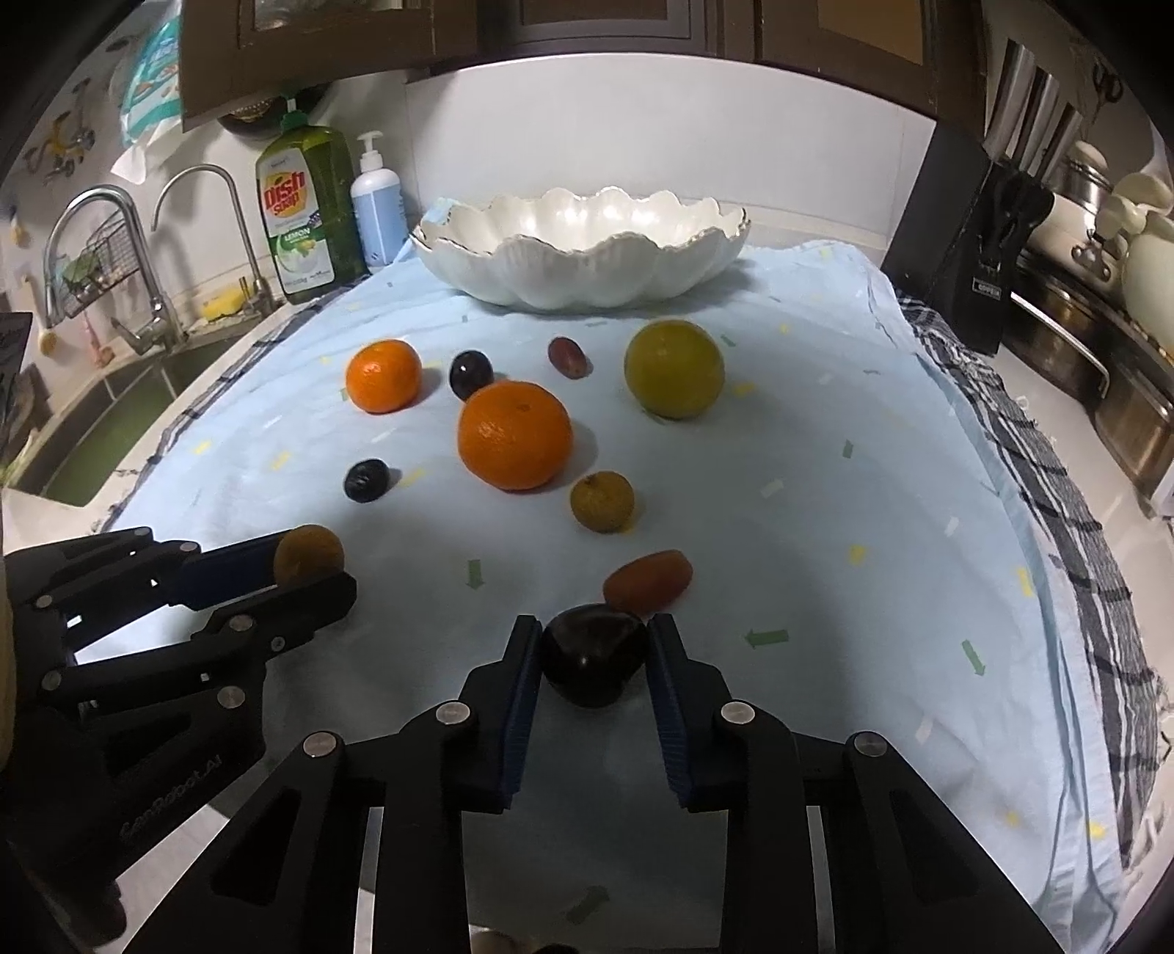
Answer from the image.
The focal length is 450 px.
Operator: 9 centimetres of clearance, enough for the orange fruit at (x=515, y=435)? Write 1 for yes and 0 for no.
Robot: 1
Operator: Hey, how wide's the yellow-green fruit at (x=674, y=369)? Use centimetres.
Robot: 4.8
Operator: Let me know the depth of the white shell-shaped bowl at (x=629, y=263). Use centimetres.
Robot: 25.0
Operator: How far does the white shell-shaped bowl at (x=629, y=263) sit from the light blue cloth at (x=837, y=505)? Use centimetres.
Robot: 18.6
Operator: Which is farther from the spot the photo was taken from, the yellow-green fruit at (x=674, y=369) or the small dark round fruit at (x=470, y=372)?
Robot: small dark round fruit
